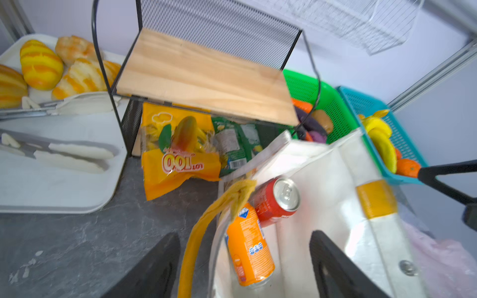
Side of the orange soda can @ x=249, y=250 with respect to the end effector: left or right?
right
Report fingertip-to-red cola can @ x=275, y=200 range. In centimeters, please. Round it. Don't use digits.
nineteen centimetres
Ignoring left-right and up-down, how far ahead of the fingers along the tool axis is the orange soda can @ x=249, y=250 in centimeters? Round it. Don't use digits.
eleven centimetres
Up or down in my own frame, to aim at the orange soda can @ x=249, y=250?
down
